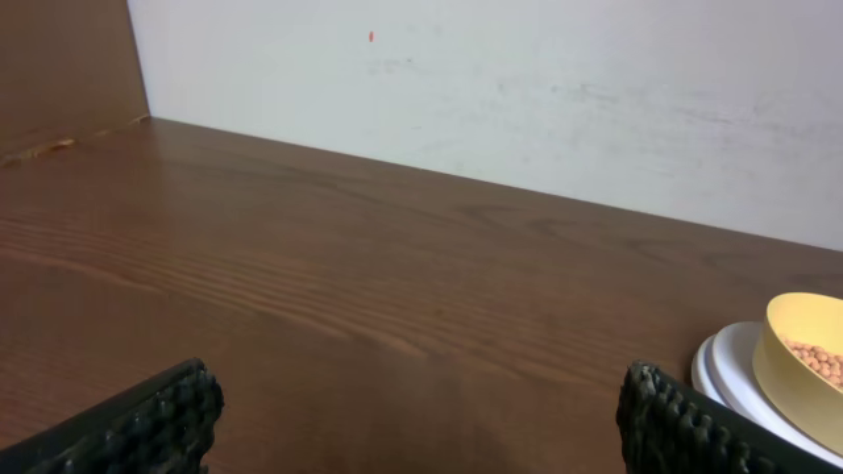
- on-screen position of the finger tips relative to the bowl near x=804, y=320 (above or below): below
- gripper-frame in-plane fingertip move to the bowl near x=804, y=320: right 28 centimetres, then down 12 centimetres
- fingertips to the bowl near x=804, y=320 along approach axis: 18 centimetres
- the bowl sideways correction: right 28 centimetres
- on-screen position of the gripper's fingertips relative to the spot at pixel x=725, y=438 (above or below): above
